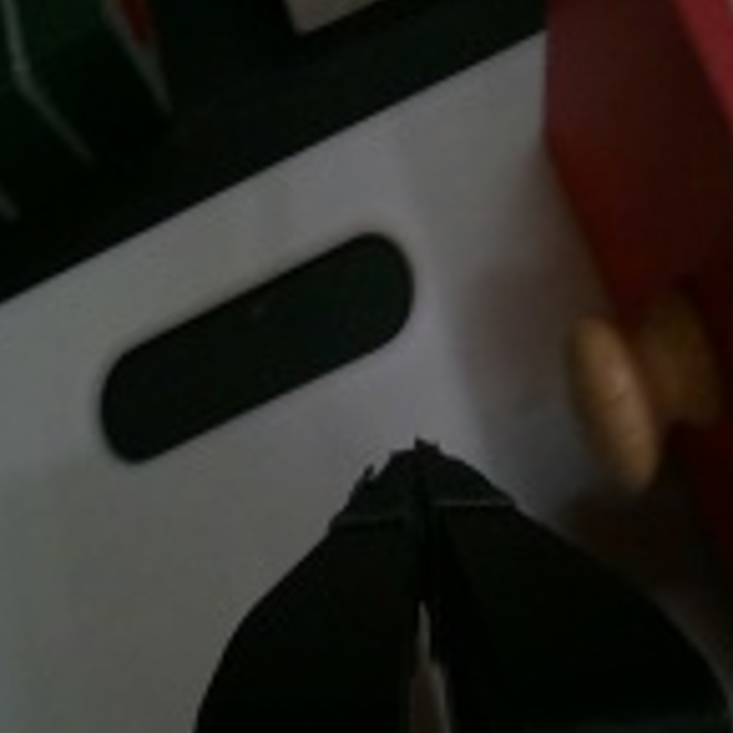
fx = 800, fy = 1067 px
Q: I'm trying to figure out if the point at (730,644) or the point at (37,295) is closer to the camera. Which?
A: The point at (730,644)
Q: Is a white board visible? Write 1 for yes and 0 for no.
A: 1
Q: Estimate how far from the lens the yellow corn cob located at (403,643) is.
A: I can't tell, because I don't see any yellow corn cob.
